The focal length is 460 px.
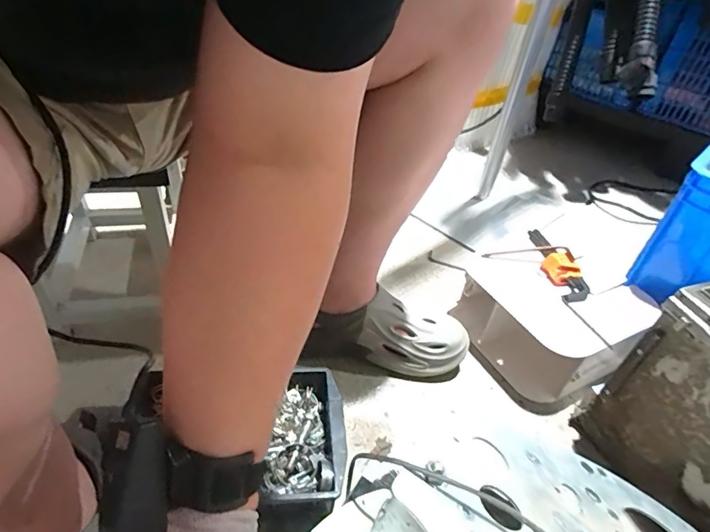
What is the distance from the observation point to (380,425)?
2.036ft

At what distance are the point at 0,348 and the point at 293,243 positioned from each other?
15.2 cm

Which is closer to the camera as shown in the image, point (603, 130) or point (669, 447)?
point (669, 447)

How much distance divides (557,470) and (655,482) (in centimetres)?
21.3

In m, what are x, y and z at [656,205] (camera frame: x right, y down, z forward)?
(0.794, -0.154, 1.234)

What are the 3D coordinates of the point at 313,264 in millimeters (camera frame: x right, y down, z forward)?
(-26, 0, 283)

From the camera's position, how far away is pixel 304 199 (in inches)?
10.69

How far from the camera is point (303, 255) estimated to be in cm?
27.9

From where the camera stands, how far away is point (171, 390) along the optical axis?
0.924 feet

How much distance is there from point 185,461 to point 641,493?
470 mm

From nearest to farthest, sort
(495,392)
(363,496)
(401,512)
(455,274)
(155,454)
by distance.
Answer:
(155,454) < (401,512) < (363,496) < (495,392) < (455,274)

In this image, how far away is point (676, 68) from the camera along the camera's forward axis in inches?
46.47

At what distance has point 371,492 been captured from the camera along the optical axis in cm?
38.3

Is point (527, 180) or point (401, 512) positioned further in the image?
point (527, 180)

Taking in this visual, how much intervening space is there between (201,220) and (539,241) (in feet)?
2.145

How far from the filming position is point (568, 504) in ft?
1.291

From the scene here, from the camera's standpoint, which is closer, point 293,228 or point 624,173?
point 293,228

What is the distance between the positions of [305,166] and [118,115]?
0.235 meters

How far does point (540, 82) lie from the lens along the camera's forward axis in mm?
1302

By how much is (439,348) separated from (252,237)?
0.452 m

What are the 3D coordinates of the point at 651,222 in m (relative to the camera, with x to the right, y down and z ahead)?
(0.685, -0.096, 1.078)

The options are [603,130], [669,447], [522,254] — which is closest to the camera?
[669,447]

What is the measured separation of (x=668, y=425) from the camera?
0.519 m
